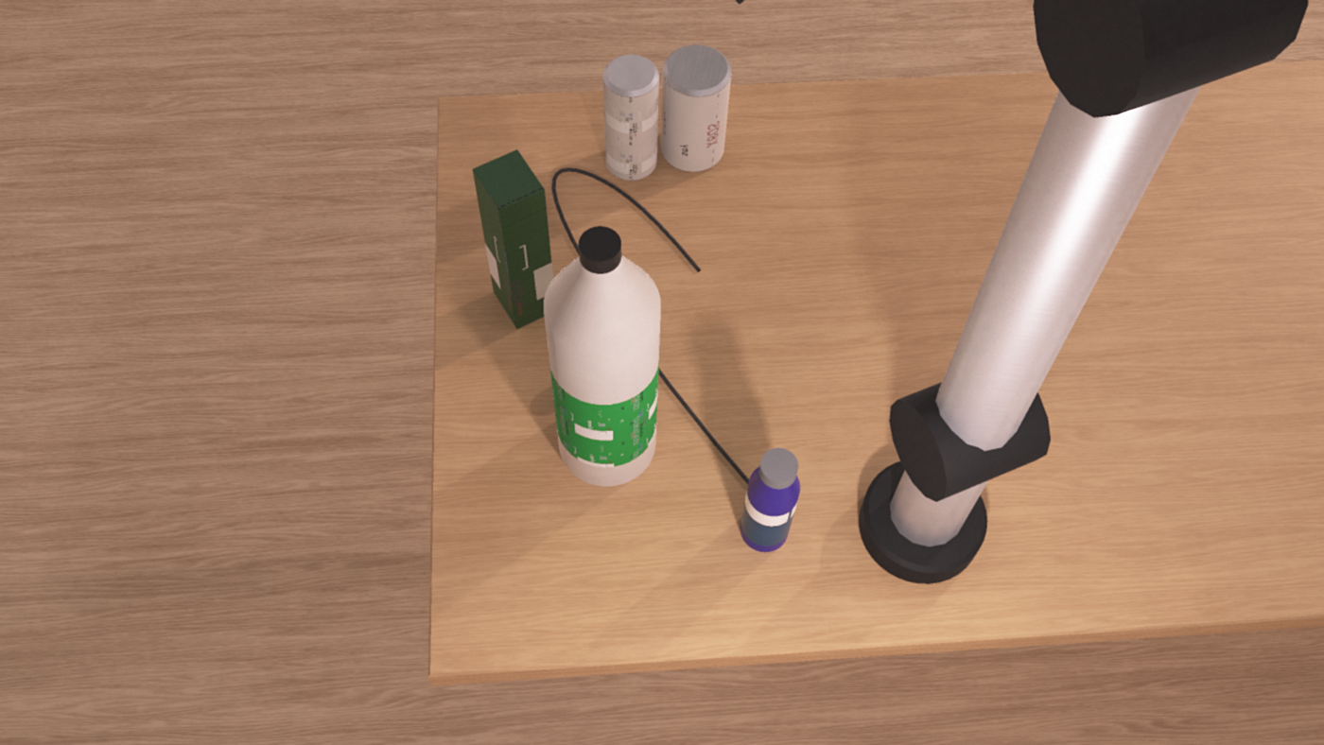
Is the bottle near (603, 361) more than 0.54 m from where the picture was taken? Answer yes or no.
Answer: yes
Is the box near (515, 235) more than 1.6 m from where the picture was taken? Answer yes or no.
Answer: no
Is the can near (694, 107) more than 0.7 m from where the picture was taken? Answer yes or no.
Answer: yes
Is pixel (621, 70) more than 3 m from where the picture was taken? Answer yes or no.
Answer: no
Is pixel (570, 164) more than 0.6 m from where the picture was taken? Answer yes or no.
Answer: yes
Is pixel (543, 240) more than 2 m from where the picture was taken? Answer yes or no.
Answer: no
